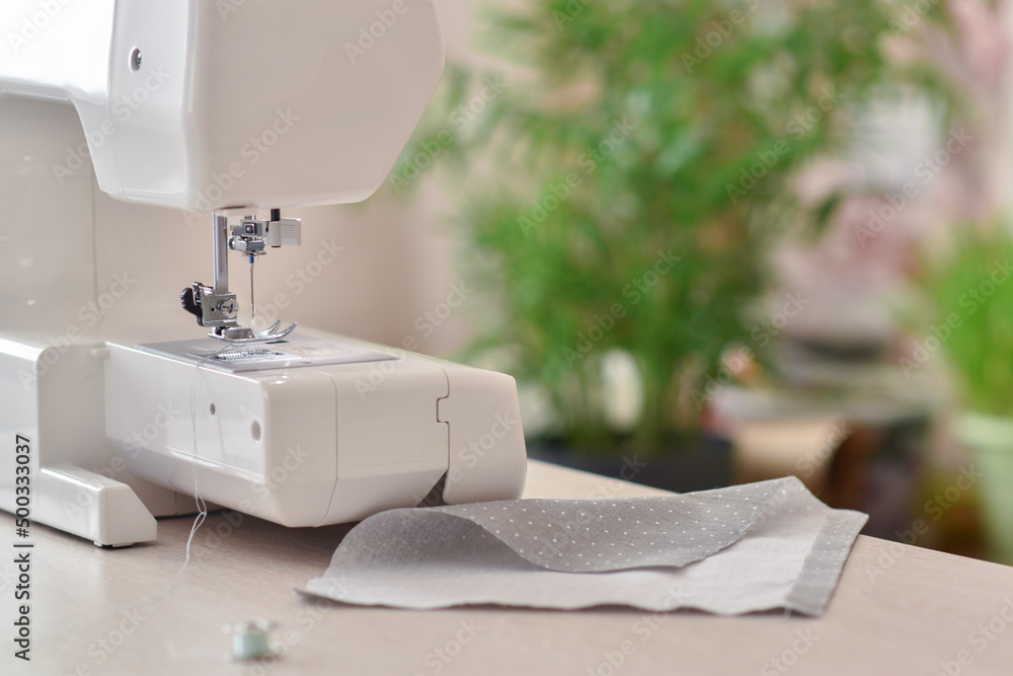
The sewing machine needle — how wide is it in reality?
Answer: 2 mm
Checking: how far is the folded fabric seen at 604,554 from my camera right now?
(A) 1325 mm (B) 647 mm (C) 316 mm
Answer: (B) 647 mm
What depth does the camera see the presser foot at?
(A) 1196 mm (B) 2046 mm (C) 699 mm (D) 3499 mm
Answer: (C) 699 mm
